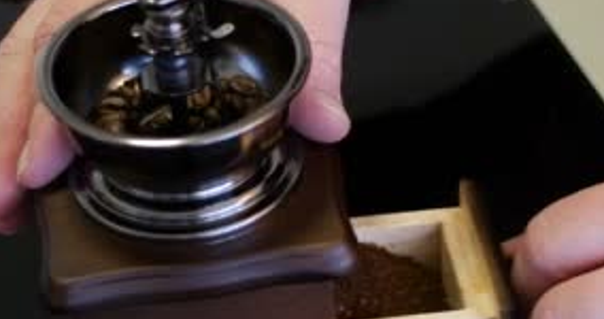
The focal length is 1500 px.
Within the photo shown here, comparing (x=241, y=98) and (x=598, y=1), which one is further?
(x=598, y=1)

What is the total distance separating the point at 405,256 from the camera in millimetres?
823

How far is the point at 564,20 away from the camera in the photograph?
1.55 meters

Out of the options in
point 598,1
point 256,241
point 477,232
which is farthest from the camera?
point 598,1

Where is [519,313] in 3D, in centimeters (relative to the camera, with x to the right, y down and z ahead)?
(12, 8, 80)

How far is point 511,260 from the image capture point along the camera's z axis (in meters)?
0.82

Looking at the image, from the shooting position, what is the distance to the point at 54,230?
0.69 meters

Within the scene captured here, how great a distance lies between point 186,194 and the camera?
67 centimetres

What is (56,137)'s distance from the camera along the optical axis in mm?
724

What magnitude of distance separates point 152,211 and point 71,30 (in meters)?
0.10

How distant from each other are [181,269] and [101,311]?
45 mm

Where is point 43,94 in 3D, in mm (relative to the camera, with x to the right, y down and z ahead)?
(-113, -28, 664)

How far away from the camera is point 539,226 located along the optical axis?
79 cm

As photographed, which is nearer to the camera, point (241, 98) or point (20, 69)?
point (241, 98)

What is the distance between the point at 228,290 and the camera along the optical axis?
0.68 metres

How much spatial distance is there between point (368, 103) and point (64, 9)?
0.25 meters

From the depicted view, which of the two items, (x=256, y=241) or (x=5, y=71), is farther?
(x=5, y=71)

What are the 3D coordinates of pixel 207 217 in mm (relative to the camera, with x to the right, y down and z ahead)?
(-43, 26, 677)

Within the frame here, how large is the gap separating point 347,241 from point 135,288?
0.10 meters

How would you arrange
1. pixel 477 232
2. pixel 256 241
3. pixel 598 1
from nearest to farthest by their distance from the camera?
pixel 256 241 → pixel 477 232 → pixel 598 1

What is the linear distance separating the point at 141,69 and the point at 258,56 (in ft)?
0.18

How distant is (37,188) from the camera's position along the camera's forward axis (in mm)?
725

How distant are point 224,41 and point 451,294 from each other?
19 centimetres
